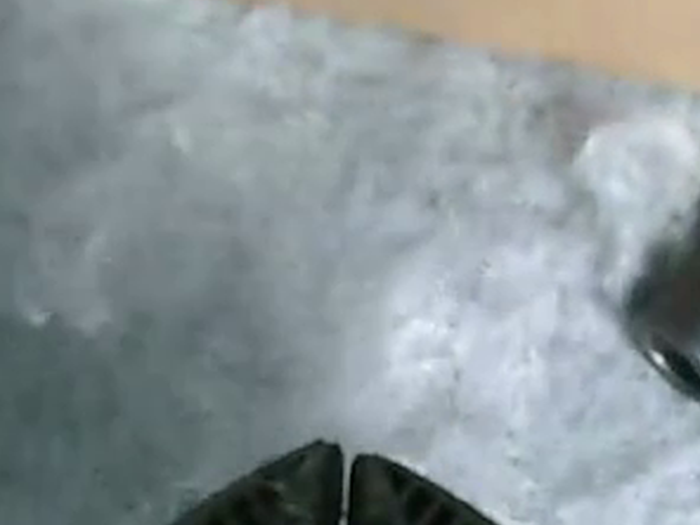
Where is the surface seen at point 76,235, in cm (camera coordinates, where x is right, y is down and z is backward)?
(-3.8, -0.4, -15.3)

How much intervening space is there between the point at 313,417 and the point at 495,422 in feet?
0.084

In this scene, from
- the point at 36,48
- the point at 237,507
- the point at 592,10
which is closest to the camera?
the point at 237,507

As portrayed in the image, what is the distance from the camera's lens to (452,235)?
155 millimetres

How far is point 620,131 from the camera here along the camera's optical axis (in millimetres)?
158

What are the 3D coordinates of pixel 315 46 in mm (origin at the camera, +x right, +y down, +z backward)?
(-5, -32, -160)

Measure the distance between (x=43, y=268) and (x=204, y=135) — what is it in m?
0.029

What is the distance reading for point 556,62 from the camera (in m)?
0.157

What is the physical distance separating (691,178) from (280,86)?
6.3 cm

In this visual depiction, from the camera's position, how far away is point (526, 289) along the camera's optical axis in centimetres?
15.3

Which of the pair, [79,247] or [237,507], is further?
[79,247]

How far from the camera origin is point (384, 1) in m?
0.152

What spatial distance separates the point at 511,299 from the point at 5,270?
71mm

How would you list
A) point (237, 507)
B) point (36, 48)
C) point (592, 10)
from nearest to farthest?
point (237, 507) → point (592, 10) → point (36, 48)

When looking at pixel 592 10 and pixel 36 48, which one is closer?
pixel 592 10

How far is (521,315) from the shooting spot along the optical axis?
15.2 cm

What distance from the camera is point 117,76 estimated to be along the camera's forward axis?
0.158 metres

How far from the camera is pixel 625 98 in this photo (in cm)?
15.9

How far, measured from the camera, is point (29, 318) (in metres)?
0.150

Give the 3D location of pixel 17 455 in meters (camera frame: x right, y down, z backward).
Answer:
(-0.044, 0.026, -0.146)

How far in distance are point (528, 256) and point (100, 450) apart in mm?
66

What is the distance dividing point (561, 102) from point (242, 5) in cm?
5.0

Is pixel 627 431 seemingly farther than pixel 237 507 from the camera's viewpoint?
Yes
